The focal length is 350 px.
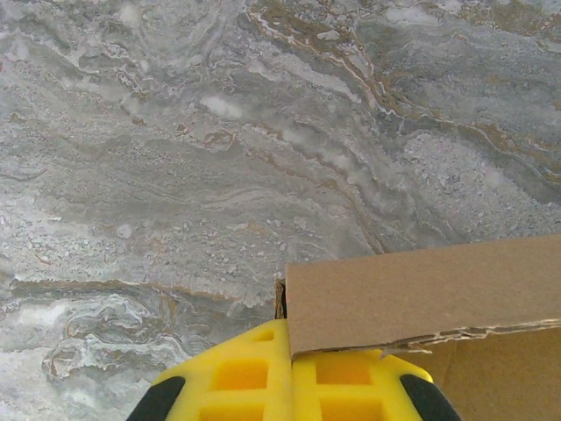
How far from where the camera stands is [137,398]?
229 millimetres

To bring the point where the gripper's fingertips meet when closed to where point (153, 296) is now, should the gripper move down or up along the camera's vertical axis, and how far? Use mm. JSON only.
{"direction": "down", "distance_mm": 24}

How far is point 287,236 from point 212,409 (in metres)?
0.182

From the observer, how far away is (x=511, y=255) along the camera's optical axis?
93mm

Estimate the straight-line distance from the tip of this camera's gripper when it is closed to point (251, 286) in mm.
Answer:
146

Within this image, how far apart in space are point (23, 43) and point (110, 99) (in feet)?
0.296

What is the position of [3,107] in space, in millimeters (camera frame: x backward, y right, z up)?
(-265, -219, 81)

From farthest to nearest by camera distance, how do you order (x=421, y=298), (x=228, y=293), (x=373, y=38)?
(x=373, y=38) → (x=228, y=293) → (x=421, y=298)

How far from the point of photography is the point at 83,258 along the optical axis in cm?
24.5

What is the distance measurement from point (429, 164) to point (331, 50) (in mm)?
111

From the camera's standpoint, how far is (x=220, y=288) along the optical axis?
237mm

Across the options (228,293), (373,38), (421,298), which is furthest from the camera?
(373,38)

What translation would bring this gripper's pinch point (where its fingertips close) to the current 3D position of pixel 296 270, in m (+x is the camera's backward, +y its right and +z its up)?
(-0.006, 0.002, 0.018)

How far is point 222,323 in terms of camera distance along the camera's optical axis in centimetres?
23.3

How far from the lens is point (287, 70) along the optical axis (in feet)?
0.841

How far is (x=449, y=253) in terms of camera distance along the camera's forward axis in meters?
0.097

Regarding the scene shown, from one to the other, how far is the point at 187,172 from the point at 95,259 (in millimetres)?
90

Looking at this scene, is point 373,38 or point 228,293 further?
point 373,38

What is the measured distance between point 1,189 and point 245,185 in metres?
0.185

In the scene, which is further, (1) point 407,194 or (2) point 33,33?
(2) point 33,33

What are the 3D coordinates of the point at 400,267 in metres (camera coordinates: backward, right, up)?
(-0.094, 0.031, -0.015)

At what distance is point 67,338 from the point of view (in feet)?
0.778

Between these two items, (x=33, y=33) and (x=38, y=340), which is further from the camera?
(x=33, y=33)

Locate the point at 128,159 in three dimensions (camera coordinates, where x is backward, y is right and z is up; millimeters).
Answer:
(-253, -116, 38)

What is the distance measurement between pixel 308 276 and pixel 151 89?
227 millimetres

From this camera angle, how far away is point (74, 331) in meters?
0.238

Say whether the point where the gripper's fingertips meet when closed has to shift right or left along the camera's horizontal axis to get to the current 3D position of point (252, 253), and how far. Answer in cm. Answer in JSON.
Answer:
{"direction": "left", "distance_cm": 2.4}
